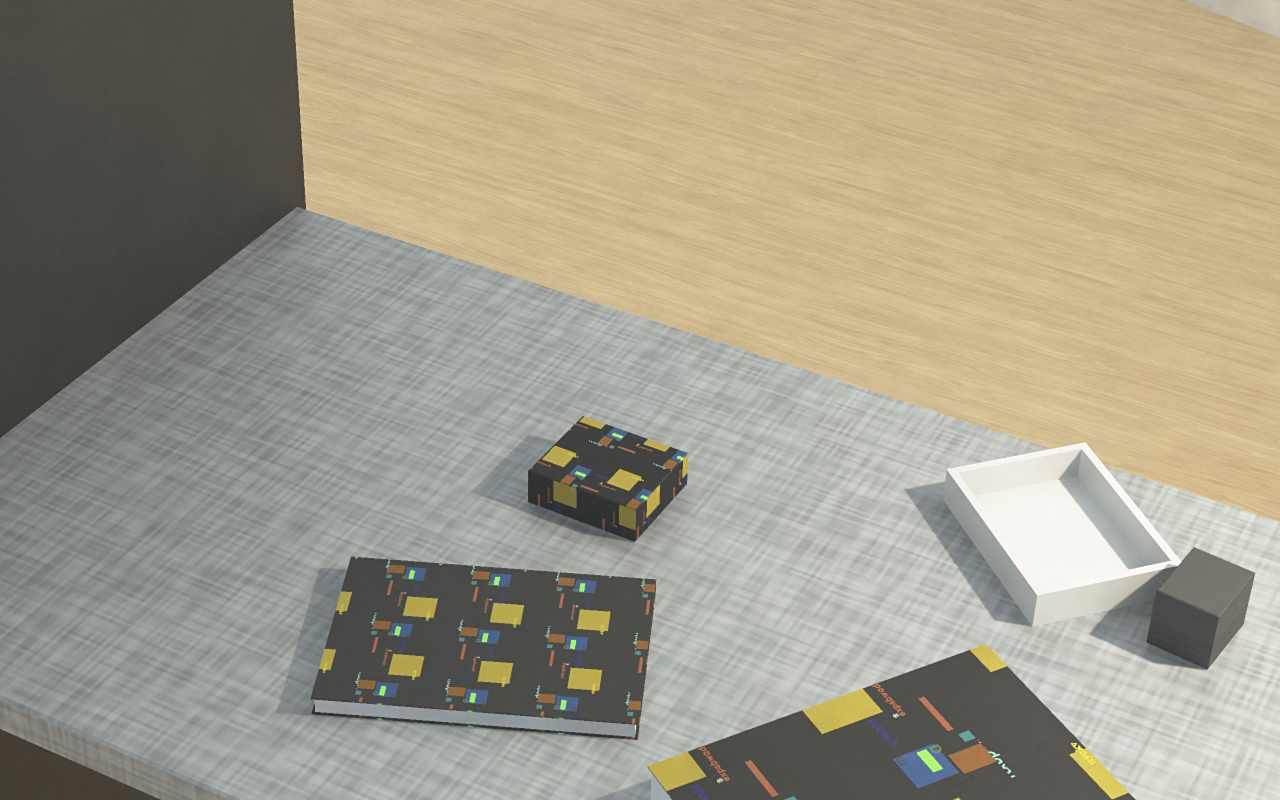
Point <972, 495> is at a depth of 1.64m.
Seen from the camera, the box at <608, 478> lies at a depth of 1.64m.
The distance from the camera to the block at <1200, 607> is 1.52m.
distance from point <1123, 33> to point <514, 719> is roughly 2.95m
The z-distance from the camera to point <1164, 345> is 3.39m.
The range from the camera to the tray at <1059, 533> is 1.64m.
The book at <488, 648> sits 1.52m from the camera.
